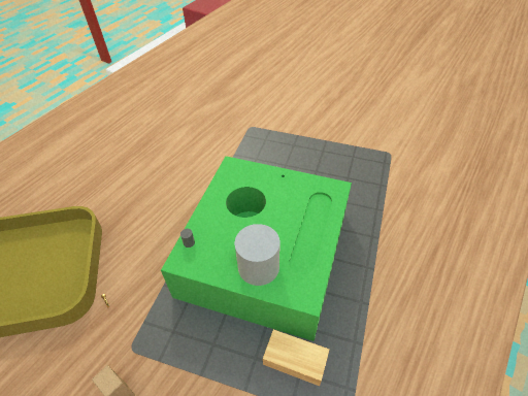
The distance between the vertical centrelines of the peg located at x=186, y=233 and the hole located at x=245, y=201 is 9.3 cm.
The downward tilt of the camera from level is 49°.
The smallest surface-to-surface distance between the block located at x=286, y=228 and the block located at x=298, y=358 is 0.8 cm.
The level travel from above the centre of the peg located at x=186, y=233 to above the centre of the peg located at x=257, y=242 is 9.2 cm.
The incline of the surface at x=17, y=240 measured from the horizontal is 0°.
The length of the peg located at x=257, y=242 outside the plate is 5.0 cm.
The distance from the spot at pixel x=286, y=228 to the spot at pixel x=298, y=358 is 15.0 cm.
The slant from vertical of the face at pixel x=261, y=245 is 90°.
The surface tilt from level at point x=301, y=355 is 0°.
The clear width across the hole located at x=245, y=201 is 5.3 cm.
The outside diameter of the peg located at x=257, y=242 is 4.8 cm.
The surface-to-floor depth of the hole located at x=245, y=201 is 5.4 cm.
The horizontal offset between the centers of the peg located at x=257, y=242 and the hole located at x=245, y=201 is 10.1 cm.
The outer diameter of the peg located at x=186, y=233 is 1.4 cm.
